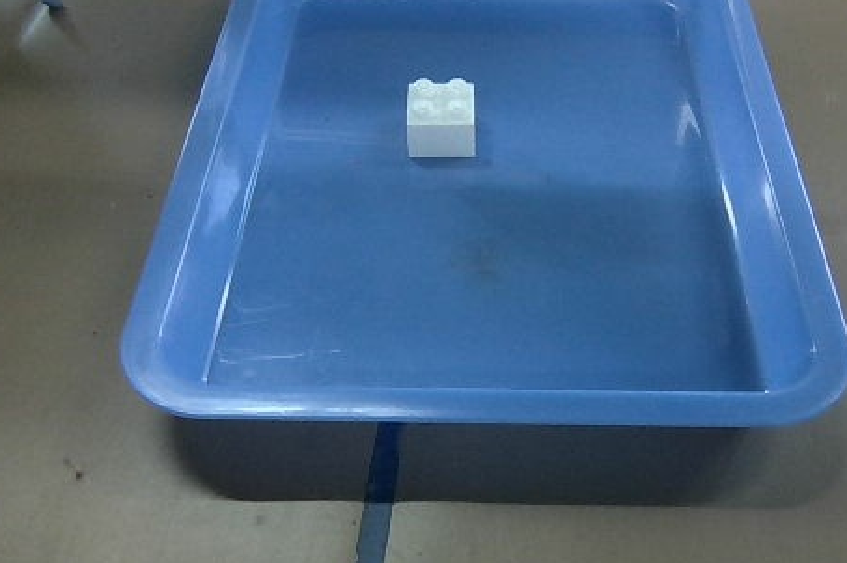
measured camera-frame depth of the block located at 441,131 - 16 inches
